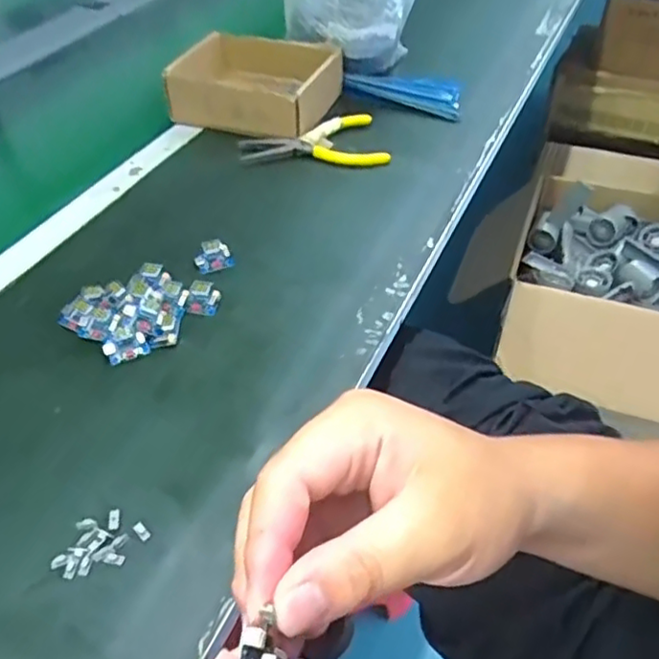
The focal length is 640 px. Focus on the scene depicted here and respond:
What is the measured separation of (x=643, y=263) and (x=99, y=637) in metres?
1.024

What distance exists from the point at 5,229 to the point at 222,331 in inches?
56.56

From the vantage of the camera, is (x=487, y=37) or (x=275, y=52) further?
(x=487, y=37)

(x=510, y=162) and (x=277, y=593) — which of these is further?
(x=510, y=162)

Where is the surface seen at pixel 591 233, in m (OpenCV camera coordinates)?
(0.501, -0.184, 1.224)

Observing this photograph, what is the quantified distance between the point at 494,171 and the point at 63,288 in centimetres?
141.1

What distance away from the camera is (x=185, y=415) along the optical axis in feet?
1.379

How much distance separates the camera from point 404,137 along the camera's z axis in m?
0.700

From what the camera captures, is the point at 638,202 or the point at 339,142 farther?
the point at 638,202

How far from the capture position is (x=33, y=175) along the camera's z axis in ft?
5.428

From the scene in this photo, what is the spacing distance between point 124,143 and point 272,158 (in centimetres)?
159.5

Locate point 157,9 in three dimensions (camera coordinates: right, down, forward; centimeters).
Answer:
(-50.1, -93.5, 186.6)

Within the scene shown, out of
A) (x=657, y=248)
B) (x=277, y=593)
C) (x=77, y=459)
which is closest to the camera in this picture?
(x=277, y=593)

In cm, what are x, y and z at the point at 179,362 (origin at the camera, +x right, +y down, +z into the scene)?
(-10.8, 2.4, 46.2)

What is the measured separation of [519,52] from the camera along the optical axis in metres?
1.072

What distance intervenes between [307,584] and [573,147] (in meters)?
1.521

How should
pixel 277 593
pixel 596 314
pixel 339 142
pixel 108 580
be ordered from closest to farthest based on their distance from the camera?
pixel 277 593 < pixel 108 580 < pixel 339 142 < pixel 596 314

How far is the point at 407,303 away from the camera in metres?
0.516

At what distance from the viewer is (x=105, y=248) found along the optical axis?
1.873 feet

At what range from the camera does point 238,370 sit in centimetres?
44.9

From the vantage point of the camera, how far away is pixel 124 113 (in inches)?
80.88

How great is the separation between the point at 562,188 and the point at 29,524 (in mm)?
1162

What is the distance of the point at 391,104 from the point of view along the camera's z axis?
760mm
